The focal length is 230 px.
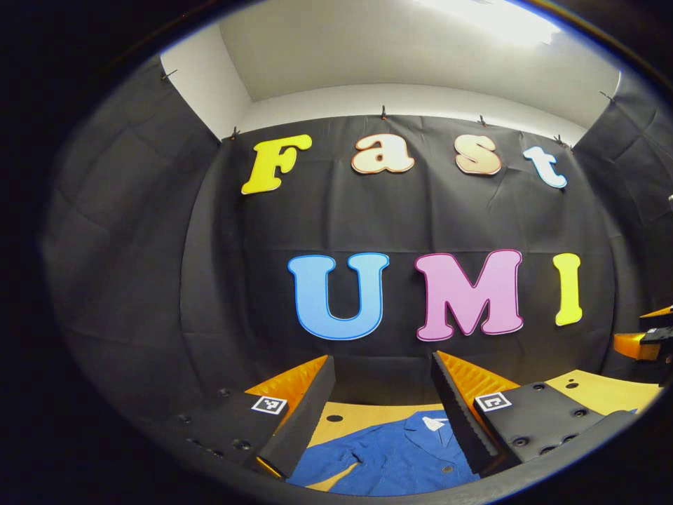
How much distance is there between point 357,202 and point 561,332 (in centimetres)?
94.4

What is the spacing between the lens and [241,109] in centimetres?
141.6

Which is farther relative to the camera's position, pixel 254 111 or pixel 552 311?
pixel 254 111

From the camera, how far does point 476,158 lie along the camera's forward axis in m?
0.703

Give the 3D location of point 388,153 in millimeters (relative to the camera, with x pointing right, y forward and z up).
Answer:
(192, 802, 451)

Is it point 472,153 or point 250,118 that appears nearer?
point 472,153

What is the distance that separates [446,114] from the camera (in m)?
0.942

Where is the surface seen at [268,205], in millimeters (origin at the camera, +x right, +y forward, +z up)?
(-279, 854, 211)

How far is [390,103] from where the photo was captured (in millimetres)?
1073

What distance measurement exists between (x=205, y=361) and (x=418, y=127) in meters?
1.425

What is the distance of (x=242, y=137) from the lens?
988mm

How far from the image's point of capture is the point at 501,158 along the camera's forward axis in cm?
66.1

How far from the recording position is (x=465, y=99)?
0.951 meters

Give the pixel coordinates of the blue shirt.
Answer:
[393, 459]

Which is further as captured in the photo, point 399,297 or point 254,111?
point 254,111

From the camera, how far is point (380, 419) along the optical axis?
1.738ft

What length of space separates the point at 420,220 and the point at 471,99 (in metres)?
1.202

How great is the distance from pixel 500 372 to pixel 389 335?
0.437 metres
